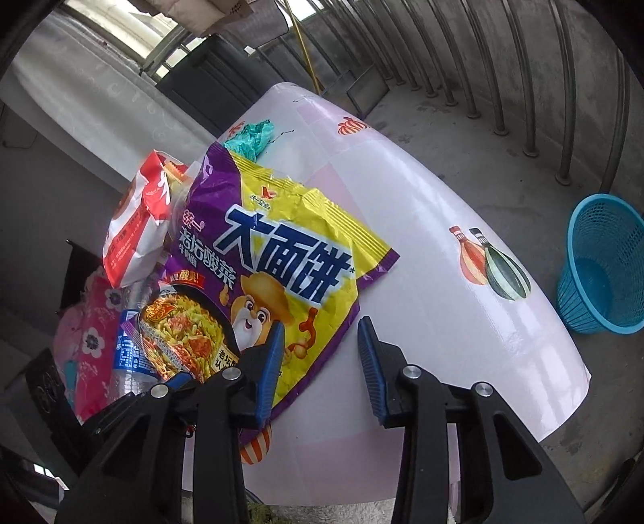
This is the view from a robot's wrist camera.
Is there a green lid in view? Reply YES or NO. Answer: NO
